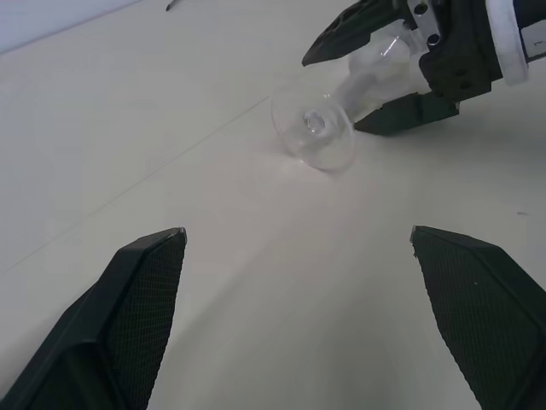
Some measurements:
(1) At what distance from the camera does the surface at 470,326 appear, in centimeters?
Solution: 7.4 cm
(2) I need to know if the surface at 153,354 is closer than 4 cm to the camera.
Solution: no
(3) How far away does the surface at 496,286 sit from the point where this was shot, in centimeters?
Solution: 6.6 cm
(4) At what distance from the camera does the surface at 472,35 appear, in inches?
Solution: 6.5 in
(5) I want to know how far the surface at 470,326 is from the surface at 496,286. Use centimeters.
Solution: 1.3 cm
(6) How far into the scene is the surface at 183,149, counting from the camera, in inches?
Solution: 11.2 in
